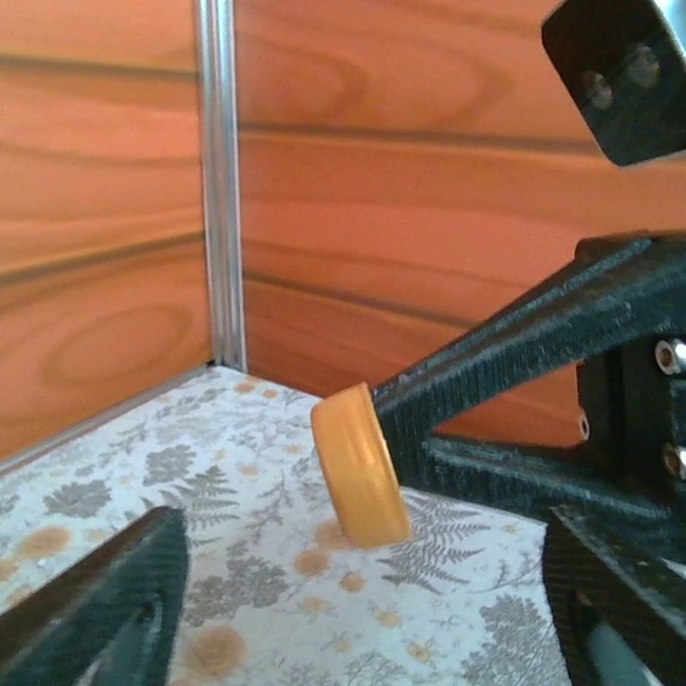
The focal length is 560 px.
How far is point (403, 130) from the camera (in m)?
0.62
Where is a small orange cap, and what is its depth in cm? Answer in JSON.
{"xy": [352, 450], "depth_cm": 10.1}
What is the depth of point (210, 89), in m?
0.71
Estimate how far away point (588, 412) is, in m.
0.14
